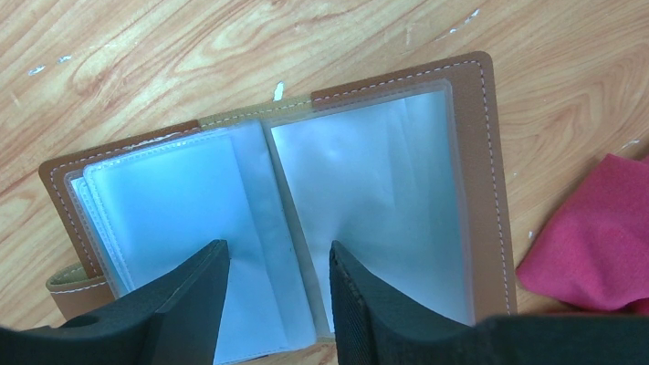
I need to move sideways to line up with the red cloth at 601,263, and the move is 4.9 in to the right.
